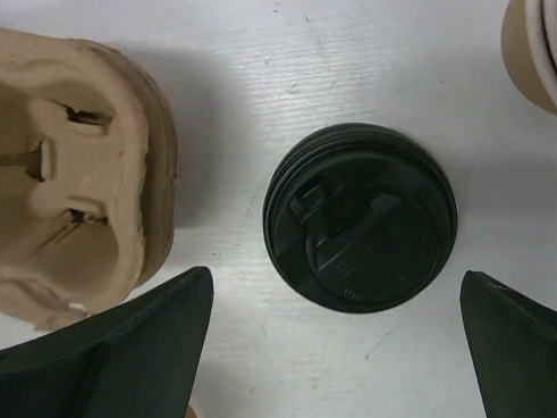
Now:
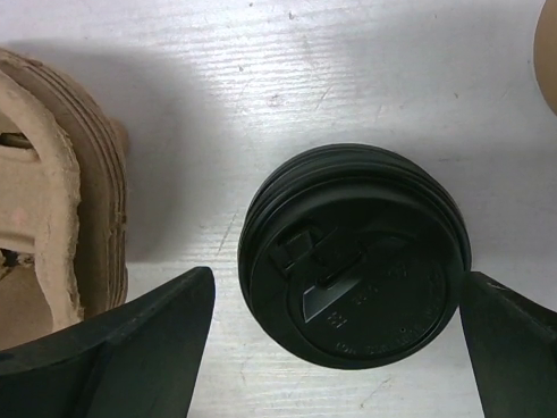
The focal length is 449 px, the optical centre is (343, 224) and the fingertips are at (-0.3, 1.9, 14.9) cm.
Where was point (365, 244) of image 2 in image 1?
[369, 199]
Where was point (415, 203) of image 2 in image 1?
[408, 165]
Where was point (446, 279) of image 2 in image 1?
[435, 232]
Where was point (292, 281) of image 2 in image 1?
[308, 230]
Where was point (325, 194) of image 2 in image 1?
[334, 157]
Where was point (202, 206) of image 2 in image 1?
[233, 177]
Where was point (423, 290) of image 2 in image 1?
[417, 241]
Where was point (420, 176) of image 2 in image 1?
[412, 145]
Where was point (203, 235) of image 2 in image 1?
[233, 203]
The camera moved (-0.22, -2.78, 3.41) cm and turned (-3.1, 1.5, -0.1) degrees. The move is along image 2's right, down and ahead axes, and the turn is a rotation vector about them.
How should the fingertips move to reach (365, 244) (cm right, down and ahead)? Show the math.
Same point in image 1: (369, 199)
Lens distortion: small
Corrected for the turn = (369, 199) rotated by (3.1, -1.5, 0.1) degrees = (357, 175)
Shift in y = 175 - 244 = -69 px
Pixels from centre = 175 - 224 = -49 px
Depth = (focal length * move down - pixels from centre * move ahead) / shift = (449 * (-2.78) - (-49) * 3.41) / (-69) = (-1248.22 - (-167.09)) / (-69) = -1081.13 / (-69) = 15.7 cm
Right of the camera = (x - centre x) * depth / focal length = (365 - 343) * 15.7 / 449 = 0.8 cm
Down from the camera = (y - centre y) * depth / focal length = (244 - 224) * 15.7 / 449 = 0.7 cm
Offset = (right, down, depth) - fingertips = (0.8, 0.7, 15.7) - (-0.3, 1.9, 14.9) = (1.1, -1.2, 0.8) cm
Between the fingers? maybe
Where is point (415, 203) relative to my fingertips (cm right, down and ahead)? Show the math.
Same point in image 1: (408, 165)
Lens distortion: small
Corrected for the turn = (408, 165) rotated by (3.1, -1.5, 0.1) degrees = (397, 140)
Shift in y = 140 - 203 = -63 px
Pixels from centre = 140 - 224 = -84 px
Depth = (focal length * move down - pixels from centre * move ahead) / shift = (449 * (-2.78) - (-84) * 3.41) / (-63) = (-1248.22 - (-286.44)) / (-63) = -961.78 / (-63) = 15.3 cm
Right of the camera = (x - centre x) * depth / focal length = (415 - 343) * 15.3 / 449 = 2.5 cm
Down from the camera = (y - centre y) * depth / focal length = (203 - 224) * 15.3 / 449 = -0.7 cm
Offset = (right, down, depth) - fingertips = (2.5, -0.7, 15.3) - (-0.3, 1.9, 14.9) = (2.8, -2.6, 0.4) cm
Between the fingers? no
